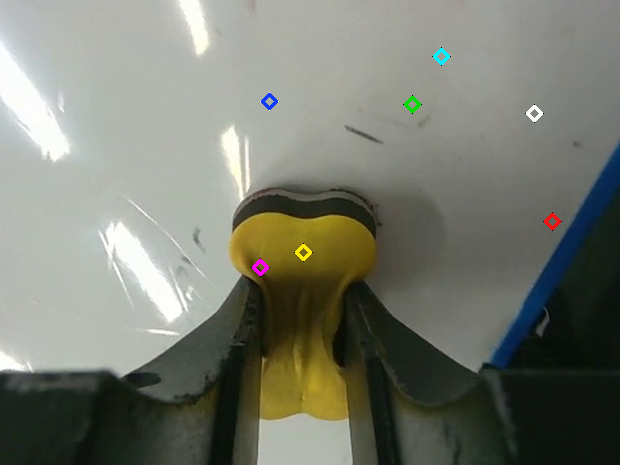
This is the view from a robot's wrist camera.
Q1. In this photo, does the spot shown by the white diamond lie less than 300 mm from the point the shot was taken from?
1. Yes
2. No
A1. 1. Yes

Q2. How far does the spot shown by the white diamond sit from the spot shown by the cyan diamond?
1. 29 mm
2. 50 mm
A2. 1. 29 mm

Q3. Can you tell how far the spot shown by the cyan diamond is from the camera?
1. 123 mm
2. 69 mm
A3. 1. 123 mm

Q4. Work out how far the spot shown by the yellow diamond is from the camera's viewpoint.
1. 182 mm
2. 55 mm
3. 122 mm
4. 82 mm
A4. 3. 122 mm

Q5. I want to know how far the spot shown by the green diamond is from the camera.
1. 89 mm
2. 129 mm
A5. 2. 129 mm

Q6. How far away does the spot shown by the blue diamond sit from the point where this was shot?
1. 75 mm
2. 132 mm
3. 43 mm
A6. 2. 132 mm

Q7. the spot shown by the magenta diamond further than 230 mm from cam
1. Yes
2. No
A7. 2. No

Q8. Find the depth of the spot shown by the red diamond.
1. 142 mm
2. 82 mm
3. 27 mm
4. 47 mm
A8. 1. 142 mm

